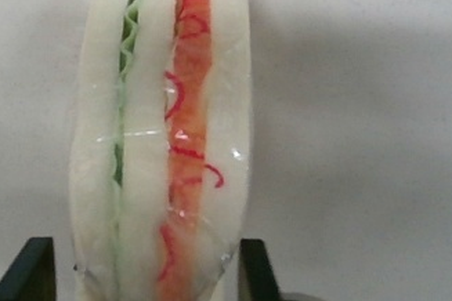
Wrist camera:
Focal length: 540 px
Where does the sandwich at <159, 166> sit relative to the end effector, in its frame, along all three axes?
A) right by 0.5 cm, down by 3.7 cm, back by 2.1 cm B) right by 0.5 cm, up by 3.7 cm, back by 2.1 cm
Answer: B
